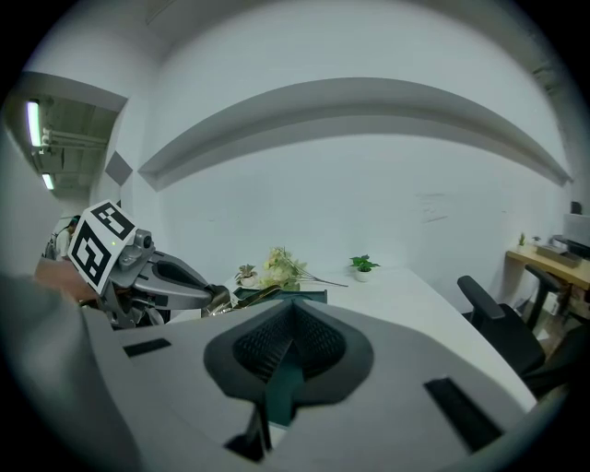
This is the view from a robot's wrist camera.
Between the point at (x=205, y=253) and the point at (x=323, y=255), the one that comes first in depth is the point at (x=323, y=255).
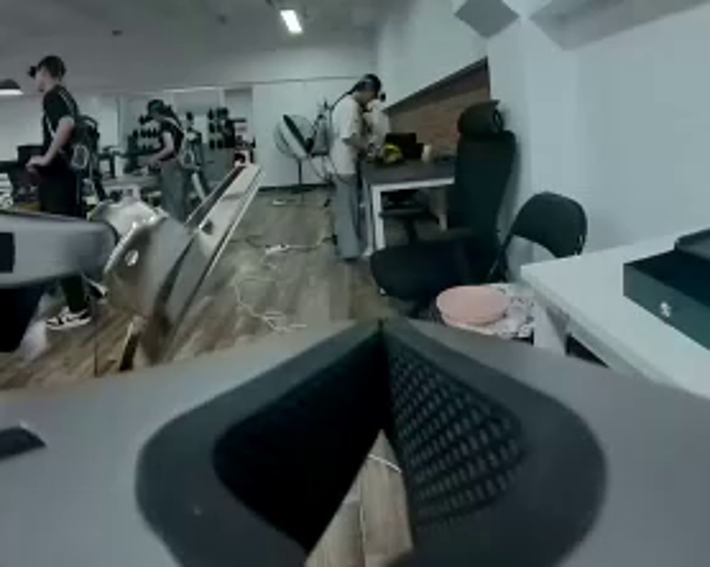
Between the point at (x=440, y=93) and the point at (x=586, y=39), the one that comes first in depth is the point at (x=586, y=39).
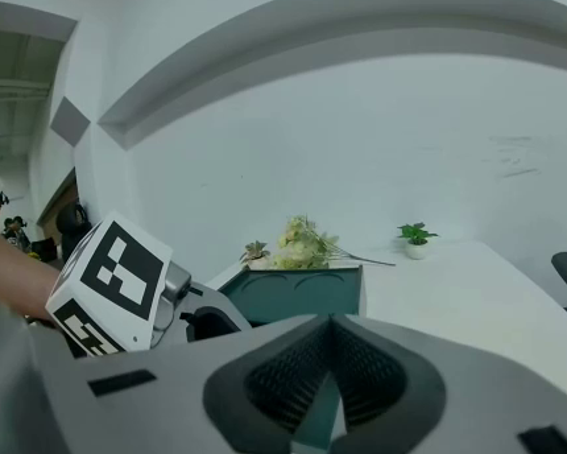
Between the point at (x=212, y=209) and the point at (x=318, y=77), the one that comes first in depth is the point at (x=318, y=77).
